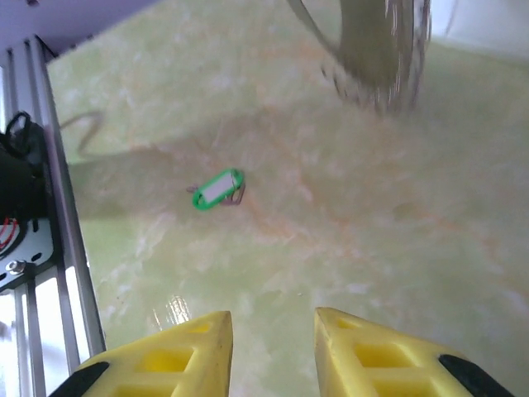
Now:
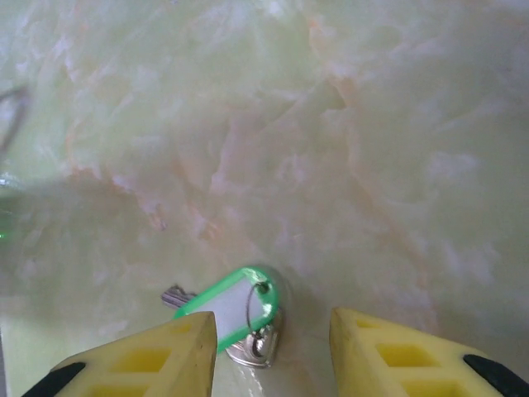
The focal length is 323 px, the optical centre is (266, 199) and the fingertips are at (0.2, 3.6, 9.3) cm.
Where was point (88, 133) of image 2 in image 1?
[142, 131]
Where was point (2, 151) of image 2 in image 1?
[80, 142]
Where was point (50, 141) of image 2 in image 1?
[116, 135]
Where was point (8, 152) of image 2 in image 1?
[87, 143]
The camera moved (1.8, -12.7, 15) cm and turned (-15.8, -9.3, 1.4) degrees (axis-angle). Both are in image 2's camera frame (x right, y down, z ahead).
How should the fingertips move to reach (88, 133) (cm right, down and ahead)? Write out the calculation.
Same point in image 1: (142, 131)
Lens distortion: small
Corrected for the turn = (142, 131) rotated by (15.8, 9.3, -1.4) degrees = (187, 38)
Parallax in x = 187 − 88 = 99 px
Pixels from centre = 187 − 266 = -79 px
Depth = (focal length × move right − pixels from centre × move ahead) / parallax = (323 × 1.8 − (-79) × 15) / 99 = (581.4 − (-1185)) / 99 = 1766.4 / 99 = 17.8 cm
Right of the camera ≈ -10.0 cm
Down from the camera ≈ -3.6 cm
Offset = (right, down, depth) − fingertips = (-10.0, -3.6, 17.8) − (0.2, 3.6, 9.3) = (-10.2, -7.2, 8.5) cm
Between the fingers? no
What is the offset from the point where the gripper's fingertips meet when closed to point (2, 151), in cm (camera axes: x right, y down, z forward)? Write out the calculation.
Same point in image 1: (80, 142)
Lens distortion: small
Corrected for the turn = (80, 142) rotated by (15.8, 9.3, -1.4) degrees = (130, 56)
Parallax in x = 130 − 2 = 128 px
Pixels from centre = 130 − 266 = -136 px
Depth = (focal length × move right − pixels from centre × move ahead) / parallax = (323 × 1.8 − (-136) × 15) / 128 = (581.4 − (-2040)) / 128 = 2621.4 / 128 = 20.5 cm
Right of the camera ≈ -17.0 cm
Down from the camera ≈ -3.0 cm
Offset = (right, down, depth) − fingertips = (-17.0, -3.0, 20.5) − (0.2, 3.6, 9.3) = (-17.2, -6.6, 11.2) cm
Between the fingers? no
